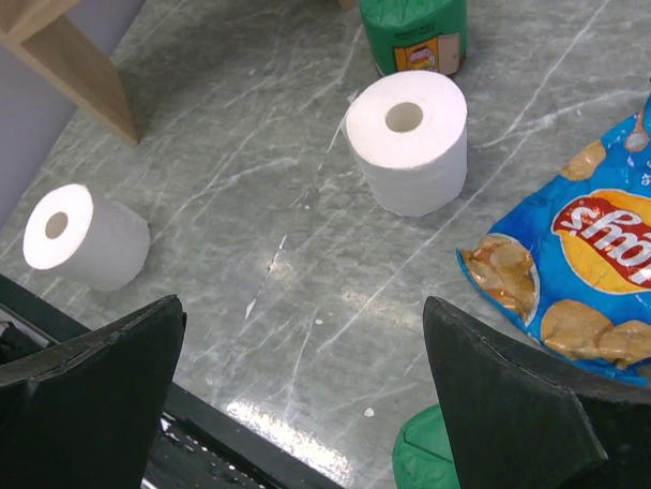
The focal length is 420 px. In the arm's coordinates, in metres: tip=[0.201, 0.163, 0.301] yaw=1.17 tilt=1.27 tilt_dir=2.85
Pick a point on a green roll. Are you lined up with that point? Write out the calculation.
Green roll: pixel (413, 34)
Going straight down, the gripper lands at: (416, 380)
Error right in the picture ≈ 0.039 m
Error up in the picture ≈ 0.338 m
Picture right, in the arm's axes = (cos(yaw), sin(yaw)) = (cos(1.17), sin(1.17)) = (0.390, 0.921)
Picture up, in the arm's axes = (-sin(yaw), cos(yaw)) = (-0.921, 0.390)
Move = error right × picture right + error up × picture up = 0.039 × (0.390, 0.921) + 0.338 × (-0.921, 0.390) = (-0.296, 0.168) m
Target = tip + move = (0.201, 0.163) + (-0.296, 0.168) = (-0.095, 0.331) m
Distance to move = √((-0.296)² + 0.168²) = 0.340 m
Lined up (within 0.02 m)? 0.340 ≥ 0.02, so no
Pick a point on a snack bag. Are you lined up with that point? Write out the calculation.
Snack bag: pixel (563, 263)
Going straight down, the gripper lands at: (416, 380)
Error right in the picture ≈ 0.142 m
Error up in the picture ≈ 0.094 m
Picture right, in the arm's axes = (cos(yaw), sin(yaw)) = (cos(1.17), sin(1.17)) = (0.390, 0.921)
Picture up, in the arm's axes = (-sin(yaw), cos(yaw)) = (-0.921, 0.390)
Move = error right × picture right + error up × picture up = 0.142 × (0.390, 0.921) + 0.094 × (-0.921, 0.390) = (-0.031, 0.167) m
Target = tip + move = (0.201, 0.163) + (-0.031, 0.167) = (0.170, 0.330) m
Distance to move = √((-0.031)² + 0.167²) = 0.170 m
Lined up (within 0.02 m)? 0.170 ≥ 0.02, so no
